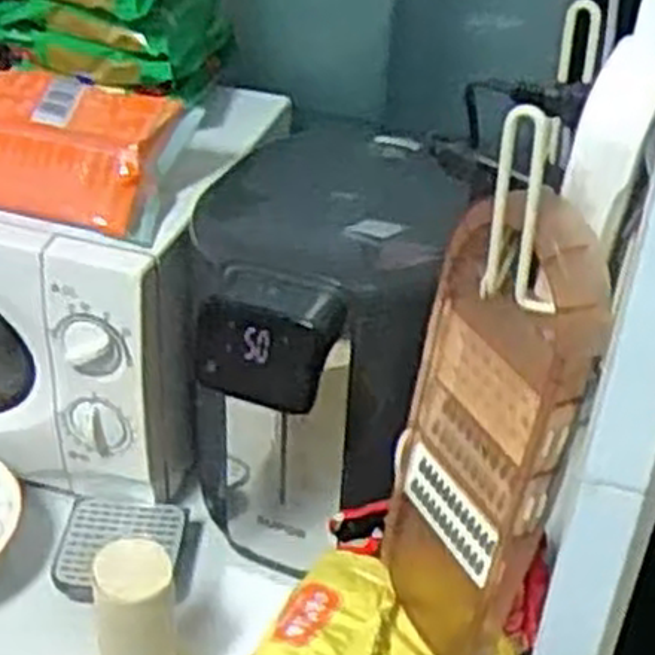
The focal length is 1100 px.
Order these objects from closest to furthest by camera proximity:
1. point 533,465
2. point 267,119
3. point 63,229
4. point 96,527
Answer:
point 533,465 < point 63,229 < point 96,527 < point 267,119

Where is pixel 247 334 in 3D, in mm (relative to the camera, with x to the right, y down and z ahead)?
(-51, 4, 706)

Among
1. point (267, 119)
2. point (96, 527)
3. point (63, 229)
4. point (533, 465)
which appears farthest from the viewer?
point (267, 119)

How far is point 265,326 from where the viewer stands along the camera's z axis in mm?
708

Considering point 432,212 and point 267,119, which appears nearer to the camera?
point 432,212

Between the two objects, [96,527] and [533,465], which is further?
[96,527]

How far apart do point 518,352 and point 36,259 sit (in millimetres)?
392

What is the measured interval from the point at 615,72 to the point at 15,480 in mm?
613

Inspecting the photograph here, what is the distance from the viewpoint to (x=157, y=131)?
0.845 m

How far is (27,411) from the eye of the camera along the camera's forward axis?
0.888 meters

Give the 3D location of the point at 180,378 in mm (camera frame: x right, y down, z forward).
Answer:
(-125, 44, 927)

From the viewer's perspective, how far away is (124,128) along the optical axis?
2.726 feet

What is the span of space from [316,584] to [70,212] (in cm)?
33.4

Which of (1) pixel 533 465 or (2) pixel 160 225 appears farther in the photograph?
(2) pixel 160 225

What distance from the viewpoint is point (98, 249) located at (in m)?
0.792

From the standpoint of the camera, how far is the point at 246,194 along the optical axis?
855 millimetres

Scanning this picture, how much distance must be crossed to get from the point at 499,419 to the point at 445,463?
2.42 inches

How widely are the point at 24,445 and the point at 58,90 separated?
29.2 cm

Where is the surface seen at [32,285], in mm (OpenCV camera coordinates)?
(-220, -32, 809)

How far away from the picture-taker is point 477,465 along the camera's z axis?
58.3 centimetres

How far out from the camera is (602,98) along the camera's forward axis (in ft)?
1.636

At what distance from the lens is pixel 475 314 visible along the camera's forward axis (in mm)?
575

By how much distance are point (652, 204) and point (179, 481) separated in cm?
65.9
